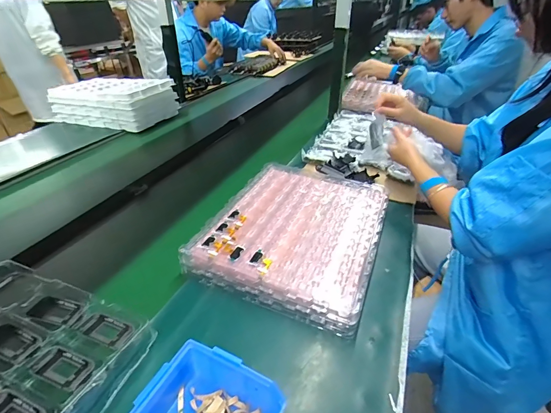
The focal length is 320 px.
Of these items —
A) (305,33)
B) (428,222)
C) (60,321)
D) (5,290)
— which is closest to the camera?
(60,321)

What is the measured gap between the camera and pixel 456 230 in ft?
1.92

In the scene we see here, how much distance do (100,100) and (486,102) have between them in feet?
4.99

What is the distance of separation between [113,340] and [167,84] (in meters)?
1.05

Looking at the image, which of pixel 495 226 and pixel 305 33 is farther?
pixel 305 33

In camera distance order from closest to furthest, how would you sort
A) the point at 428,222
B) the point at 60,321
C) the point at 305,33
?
the point at 60,321 → the point at 428,222 → the point at 305,33

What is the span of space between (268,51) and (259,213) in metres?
1.94

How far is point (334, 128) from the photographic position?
3.555 feet

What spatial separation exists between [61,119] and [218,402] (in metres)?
1.31

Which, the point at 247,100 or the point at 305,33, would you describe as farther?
the point at 305,33

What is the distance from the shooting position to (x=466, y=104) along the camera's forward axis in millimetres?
1320

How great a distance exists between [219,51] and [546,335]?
184.8 cm

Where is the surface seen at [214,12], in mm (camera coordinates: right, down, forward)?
(-369, -1173, 1936)

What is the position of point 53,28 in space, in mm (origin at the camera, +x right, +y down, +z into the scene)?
(-1308, -1046, 1885)

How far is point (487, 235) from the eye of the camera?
1.735ft

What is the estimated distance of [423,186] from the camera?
0.70 metres

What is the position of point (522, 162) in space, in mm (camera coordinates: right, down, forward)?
(374, -67, 485)

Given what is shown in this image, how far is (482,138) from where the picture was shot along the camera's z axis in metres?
0.78

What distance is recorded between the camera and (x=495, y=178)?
0.52 meters

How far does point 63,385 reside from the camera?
364mm

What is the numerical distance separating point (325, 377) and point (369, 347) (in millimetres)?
78

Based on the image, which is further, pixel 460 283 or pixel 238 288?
pixel 460 283

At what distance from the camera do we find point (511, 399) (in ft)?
2.27
